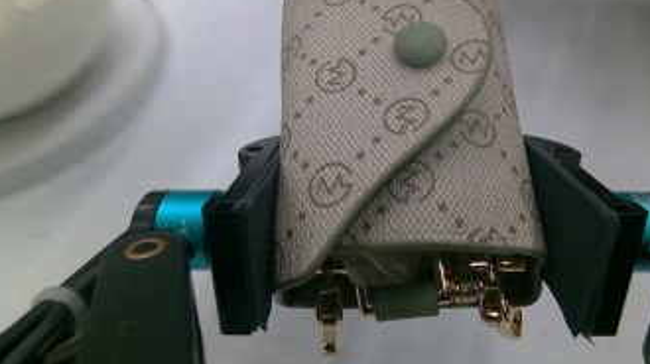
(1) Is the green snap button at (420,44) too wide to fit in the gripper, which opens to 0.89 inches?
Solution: no
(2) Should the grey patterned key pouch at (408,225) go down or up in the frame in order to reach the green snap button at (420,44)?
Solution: up
